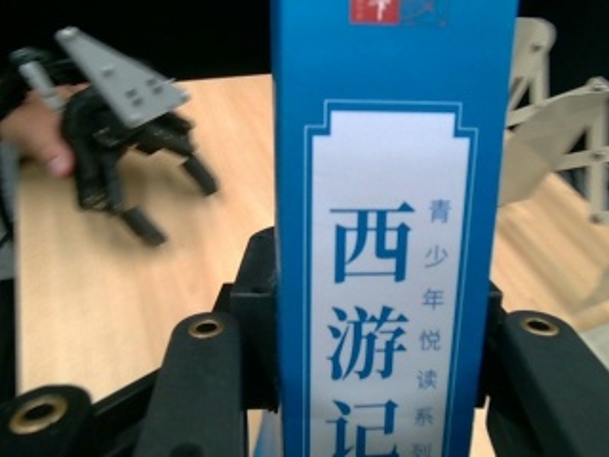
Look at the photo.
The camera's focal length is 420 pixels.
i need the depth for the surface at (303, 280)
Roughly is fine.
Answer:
around 6 centimeters
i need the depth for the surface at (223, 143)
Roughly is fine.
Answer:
around 47 centimeters
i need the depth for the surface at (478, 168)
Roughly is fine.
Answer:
around 6 centimeters
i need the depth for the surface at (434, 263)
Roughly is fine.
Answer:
around 6 centimeters
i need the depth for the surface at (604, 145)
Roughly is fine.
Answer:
around 37 centimeters
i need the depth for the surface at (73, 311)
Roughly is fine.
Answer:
around 31 centimeters
